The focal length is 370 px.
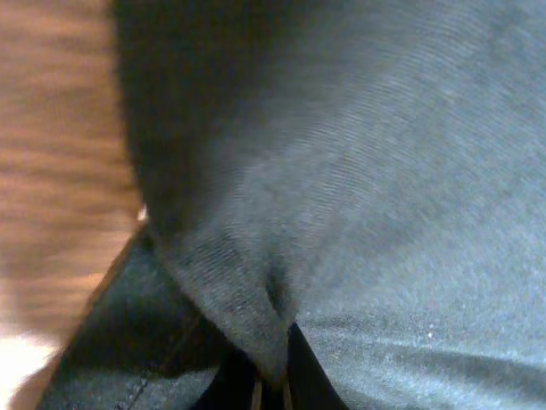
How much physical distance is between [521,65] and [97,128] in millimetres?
93

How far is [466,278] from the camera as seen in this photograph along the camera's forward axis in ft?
0.35

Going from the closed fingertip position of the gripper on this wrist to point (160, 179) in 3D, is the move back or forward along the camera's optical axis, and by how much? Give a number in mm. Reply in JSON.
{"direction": "back", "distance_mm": 22}

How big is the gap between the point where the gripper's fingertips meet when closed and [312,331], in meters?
0.01

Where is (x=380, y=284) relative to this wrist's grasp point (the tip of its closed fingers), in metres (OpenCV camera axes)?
(0.030, -0.013, 0.003)

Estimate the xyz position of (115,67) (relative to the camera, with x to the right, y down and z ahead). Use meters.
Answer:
(-0.027, -0.024, 0.064)

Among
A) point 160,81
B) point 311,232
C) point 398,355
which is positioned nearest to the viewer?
point 160,81

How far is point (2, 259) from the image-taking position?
7.1cm

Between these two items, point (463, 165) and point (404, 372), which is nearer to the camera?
point (463, 165)

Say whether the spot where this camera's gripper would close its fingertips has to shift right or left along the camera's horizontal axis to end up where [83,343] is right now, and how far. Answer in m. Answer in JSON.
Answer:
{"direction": "left", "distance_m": 0.042}

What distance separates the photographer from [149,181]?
73mm

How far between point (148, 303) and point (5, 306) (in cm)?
2.8

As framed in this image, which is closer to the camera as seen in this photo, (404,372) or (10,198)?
(10,198)

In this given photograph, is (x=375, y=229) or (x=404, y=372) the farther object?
(x=404, y=372)

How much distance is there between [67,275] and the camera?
2.96 inches

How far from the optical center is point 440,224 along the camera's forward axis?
0.10 m

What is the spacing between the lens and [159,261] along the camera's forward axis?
0.08 m

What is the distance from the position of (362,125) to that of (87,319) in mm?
73

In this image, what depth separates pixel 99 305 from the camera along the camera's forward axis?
8.0 centimetres

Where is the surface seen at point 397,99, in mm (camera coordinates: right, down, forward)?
(27, -23, 80)

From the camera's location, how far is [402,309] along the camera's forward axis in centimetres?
10.3

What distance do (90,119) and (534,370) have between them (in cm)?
16.4

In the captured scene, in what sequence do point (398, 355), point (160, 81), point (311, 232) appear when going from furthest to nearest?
point (398, 355), point (311, 232), point (160, 81)

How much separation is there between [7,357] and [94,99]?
5.9cm

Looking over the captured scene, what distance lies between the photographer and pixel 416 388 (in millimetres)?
120

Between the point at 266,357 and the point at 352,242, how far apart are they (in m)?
0.03

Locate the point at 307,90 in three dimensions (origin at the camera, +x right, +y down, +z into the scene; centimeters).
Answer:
(0.7, -2.3, 7.4)
